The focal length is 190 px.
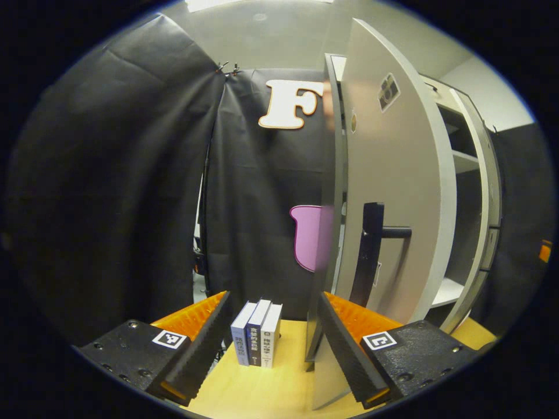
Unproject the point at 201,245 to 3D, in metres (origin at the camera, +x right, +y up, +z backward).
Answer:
(-0.310, -0.160, -0.678)

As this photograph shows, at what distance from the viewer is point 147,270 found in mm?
447

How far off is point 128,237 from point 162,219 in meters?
0.14

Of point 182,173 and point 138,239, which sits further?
point 182,173

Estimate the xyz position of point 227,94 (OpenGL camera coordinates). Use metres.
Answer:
(-0.239, 0.612, -0.691)

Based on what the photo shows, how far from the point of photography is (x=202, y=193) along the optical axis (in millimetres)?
676

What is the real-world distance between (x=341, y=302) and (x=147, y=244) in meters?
0.56

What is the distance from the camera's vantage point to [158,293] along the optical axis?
0.48m

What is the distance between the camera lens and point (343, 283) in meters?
0.30

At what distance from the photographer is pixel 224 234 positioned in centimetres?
68.0

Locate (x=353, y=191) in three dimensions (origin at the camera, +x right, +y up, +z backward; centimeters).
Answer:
(12.5, 3.4, -29.6)

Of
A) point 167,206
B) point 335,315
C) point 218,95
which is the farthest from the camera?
point 218,95

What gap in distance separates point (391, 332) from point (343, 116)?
39.9 centimetres

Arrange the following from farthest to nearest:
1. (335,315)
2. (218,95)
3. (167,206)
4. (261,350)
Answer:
1. (218,95)
2. (167,206)
3. (261,350)
4. (335,315)

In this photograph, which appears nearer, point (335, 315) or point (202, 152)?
point (335, 315)

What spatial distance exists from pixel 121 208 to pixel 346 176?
53.4 cm

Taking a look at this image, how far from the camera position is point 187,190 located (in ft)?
1.98

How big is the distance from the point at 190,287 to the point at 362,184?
696mm

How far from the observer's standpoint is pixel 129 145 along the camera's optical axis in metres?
0.34

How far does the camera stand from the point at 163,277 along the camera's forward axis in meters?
0.51

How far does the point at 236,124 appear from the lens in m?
0.70

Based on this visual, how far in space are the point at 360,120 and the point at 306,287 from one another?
707 millimetres
